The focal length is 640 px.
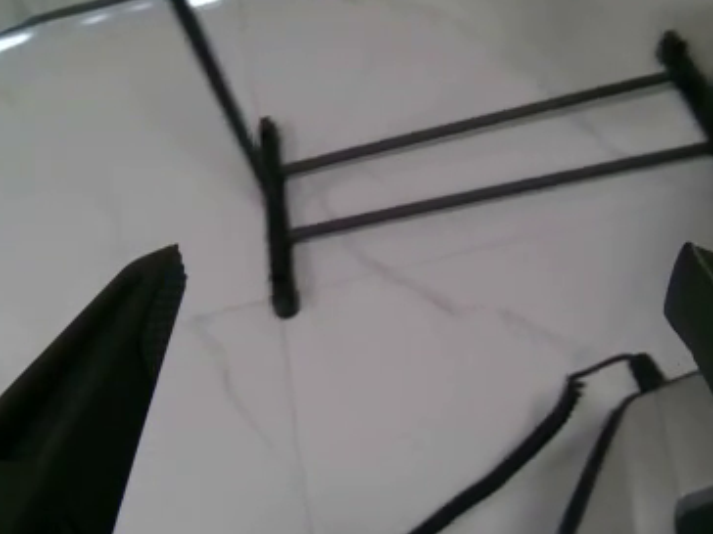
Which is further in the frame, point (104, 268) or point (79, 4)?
point (79, 4)

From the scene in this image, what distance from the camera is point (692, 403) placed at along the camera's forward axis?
0.526 meters

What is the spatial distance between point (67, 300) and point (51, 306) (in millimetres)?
27

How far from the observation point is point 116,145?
4.032 ft

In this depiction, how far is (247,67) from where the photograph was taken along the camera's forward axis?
1.302m

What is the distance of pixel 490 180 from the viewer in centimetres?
103.2

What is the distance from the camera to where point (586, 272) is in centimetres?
90.9

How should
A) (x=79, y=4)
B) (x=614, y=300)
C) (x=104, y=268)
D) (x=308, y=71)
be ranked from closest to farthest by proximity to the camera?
(x=614, y=300)
(x=104, y=268)
(x=308, y=71)
(x=79, y=4)

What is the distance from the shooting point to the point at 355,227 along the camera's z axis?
3.335ft

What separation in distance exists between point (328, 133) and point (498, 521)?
718mm

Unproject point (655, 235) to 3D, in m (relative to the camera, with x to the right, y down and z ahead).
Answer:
(0.442, -0.046, 0.924)

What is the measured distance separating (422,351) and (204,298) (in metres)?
0.351

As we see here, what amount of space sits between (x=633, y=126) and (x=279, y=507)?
2.684 feet

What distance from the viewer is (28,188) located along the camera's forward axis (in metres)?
1.204

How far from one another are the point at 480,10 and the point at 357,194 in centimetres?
52.3

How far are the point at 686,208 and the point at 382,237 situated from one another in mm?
462

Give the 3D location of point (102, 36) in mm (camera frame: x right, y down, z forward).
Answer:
(-564, -516, 1441)

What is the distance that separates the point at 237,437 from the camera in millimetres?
854

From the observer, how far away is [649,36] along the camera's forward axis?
1166 millimetres

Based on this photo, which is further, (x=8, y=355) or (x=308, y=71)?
(x=308, y=71)

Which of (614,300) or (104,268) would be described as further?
(104,268)

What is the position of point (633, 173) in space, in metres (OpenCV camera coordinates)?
(0.440, -0.149, 0.995)

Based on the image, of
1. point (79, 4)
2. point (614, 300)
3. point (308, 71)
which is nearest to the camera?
point (614, 300)
